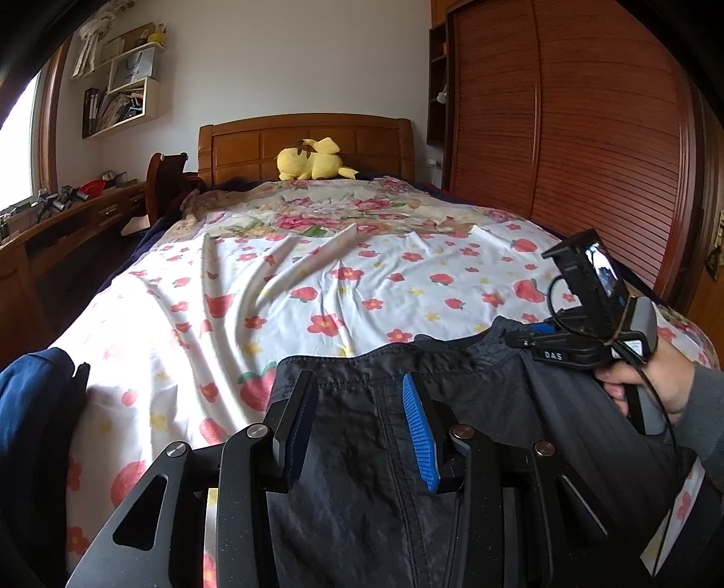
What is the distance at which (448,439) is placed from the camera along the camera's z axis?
0.073 meters

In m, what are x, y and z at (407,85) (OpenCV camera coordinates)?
(0.329, -1.572, 1.531)

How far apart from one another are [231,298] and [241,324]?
3.18 inches

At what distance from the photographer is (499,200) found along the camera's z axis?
3.902 ft

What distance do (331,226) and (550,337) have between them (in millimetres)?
743

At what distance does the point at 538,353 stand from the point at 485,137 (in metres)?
1.393

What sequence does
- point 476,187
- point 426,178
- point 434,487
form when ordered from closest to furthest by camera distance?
point 434,487 → point 476,187 → point 426,178

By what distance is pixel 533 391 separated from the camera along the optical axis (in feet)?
0.707

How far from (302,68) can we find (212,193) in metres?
1.035

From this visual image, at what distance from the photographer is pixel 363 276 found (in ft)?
1.740

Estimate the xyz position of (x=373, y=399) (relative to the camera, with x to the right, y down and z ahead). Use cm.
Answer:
(1.0, 7.5, 21.5)

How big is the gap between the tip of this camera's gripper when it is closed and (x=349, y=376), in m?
0.114

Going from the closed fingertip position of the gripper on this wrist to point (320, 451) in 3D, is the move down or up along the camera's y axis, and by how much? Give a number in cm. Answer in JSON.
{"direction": "down", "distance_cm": 6.4}

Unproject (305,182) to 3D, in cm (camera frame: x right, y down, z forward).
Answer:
(-29.8, -65.5, 137.3)

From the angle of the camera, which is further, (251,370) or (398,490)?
(251,370)

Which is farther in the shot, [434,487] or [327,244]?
[327,244]

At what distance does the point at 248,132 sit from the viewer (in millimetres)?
1378

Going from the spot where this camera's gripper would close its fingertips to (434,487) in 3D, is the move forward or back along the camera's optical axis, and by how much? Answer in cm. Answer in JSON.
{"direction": "back", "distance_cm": 6.8}

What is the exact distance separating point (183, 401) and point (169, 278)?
1.259ft

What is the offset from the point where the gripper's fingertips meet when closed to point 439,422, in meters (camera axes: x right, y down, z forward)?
(0.025, 0.003, -0.049)

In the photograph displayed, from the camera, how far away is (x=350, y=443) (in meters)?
0.177

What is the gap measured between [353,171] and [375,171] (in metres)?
0.302

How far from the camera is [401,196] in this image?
4.355 feet

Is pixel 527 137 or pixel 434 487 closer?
pixel 434 487

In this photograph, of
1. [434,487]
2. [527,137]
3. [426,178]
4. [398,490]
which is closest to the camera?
[434,487]

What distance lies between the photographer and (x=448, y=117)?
1355 millimetres

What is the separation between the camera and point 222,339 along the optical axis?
12.48 inches
